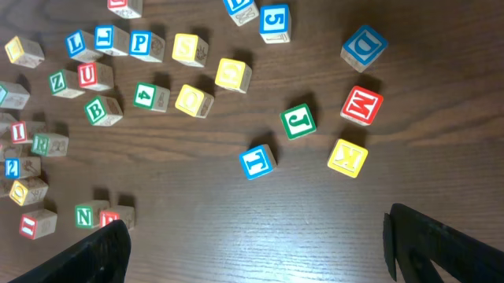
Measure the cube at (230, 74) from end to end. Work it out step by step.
Real size ≈ 3.6 cm
Edges: (218, 71), (249, 79)
Size in pixels = √((249 - 218)² + (79 - 71)²) = 32 px
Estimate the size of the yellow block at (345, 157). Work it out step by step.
Real size ≈ 3.0 cm
Edges: (333, 152), (362, 165)
Size in pixels = √((362 - 333)² + (165 - 152)²) = 32 px
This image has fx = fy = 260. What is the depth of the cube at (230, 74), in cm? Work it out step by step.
Distance from the camera = focal length · real size / size in pixels = 260 · 3.6 / 32 = 29.2 cm
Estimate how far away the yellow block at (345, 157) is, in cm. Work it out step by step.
Distance from the camera = focal length · real size / size in pixels = 260 · 3.0 / 32 = 24.4 cm
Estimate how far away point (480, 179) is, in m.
0.247
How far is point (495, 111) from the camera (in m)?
0.243
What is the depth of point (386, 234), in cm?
9.5
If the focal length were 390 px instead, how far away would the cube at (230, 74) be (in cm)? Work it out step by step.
Distance from the camera = focal length · real size / size in pixels = 390 · 3.6 / 32 = 43.9 cm
